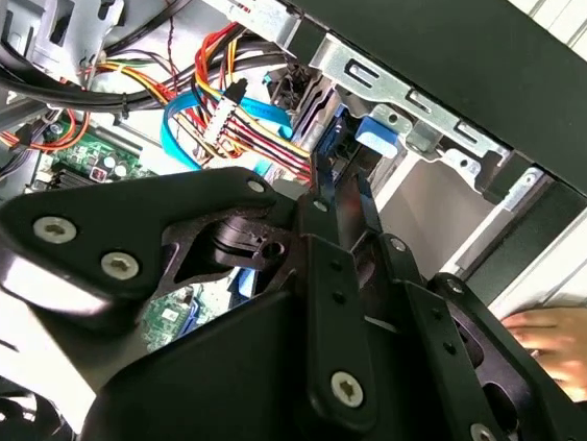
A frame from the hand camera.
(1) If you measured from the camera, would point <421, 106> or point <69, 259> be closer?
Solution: point <69, 259>
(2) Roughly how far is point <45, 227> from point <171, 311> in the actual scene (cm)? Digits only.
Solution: 33.9
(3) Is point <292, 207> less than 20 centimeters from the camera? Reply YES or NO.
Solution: YES
